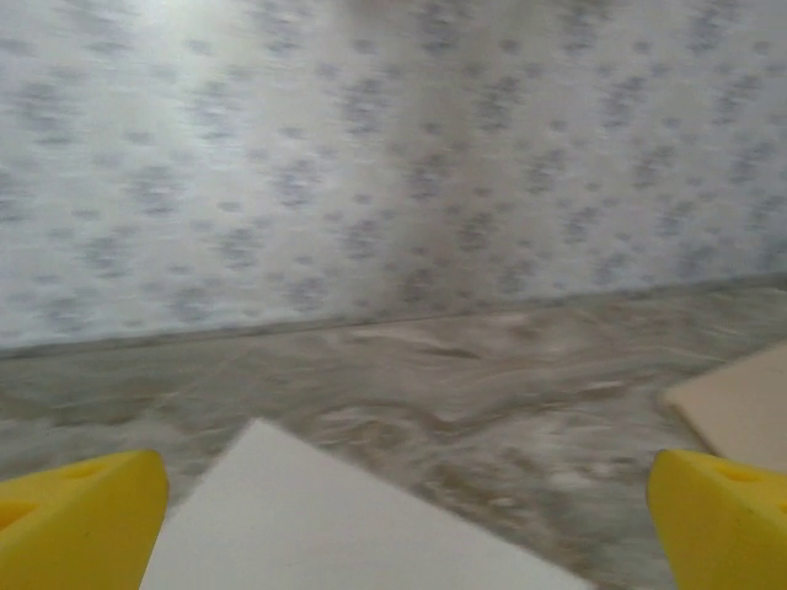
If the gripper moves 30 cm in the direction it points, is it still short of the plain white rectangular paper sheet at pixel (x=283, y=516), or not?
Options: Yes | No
No
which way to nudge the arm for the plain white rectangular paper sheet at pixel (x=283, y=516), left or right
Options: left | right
left
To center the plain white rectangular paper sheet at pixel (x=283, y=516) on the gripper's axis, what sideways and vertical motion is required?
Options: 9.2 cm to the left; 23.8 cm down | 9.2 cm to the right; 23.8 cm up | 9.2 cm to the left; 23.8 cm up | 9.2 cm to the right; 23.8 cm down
9.2 cm to the left; 23.8 cm down
